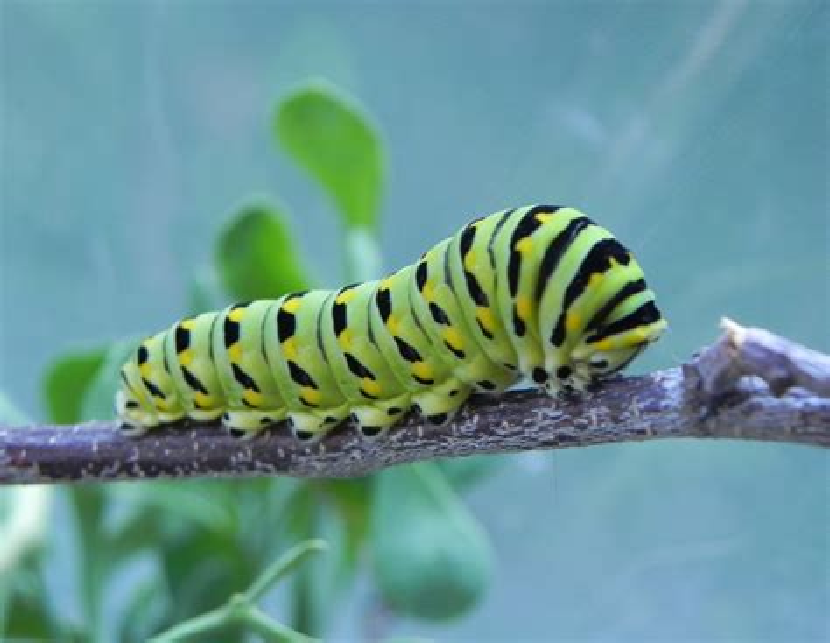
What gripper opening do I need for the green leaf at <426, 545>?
10mm, roughly.

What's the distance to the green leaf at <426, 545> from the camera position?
Around 143mm.

